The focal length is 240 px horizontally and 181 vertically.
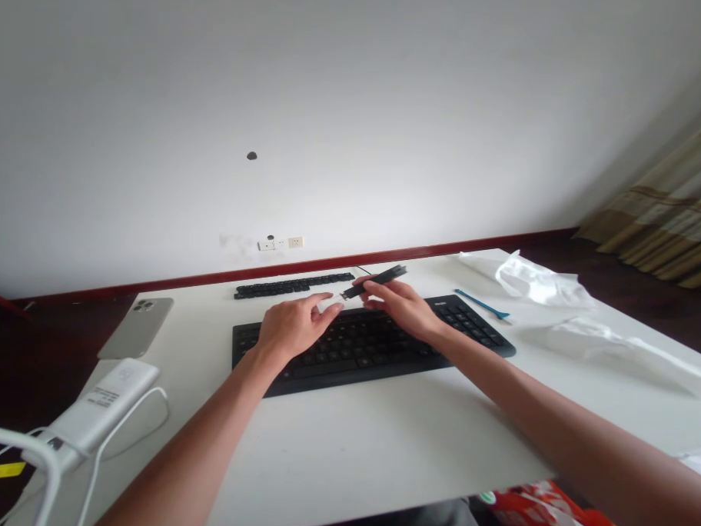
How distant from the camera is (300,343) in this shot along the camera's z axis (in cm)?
31.6

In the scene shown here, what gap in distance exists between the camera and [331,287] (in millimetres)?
524

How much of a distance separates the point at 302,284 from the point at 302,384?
0.837 feet

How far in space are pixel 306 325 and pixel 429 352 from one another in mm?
198

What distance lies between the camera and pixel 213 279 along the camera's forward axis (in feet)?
4.072

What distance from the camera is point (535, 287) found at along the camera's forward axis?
1.860ft

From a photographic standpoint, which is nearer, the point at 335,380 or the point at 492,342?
the point at 335,380

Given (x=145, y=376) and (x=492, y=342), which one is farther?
(x=492, y=342)

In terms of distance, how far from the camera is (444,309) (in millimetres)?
477

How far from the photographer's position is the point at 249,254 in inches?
52.62

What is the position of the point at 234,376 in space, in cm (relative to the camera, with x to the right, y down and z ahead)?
(-14.3, 18.8, 27.1)

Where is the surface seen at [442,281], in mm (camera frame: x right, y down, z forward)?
(191, 52, 581)

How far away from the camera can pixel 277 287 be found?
1.645 feet

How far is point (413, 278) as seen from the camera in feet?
1.928

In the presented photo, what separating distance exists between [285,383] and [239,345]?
11.1 cm

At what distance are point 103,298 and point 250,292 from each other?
156.3cm

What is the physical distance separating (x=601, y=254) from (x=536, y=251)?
32.3 centimetres

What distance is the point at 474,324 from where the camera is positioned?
1.495 feet

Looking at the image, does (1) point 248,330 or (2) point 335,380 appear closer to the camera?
(2) point 335,380

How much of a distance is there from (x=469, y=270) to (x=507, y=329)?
188 mm

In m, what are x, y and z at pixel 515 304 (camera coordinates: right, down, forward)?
(0.293, 0.101, 0.528)
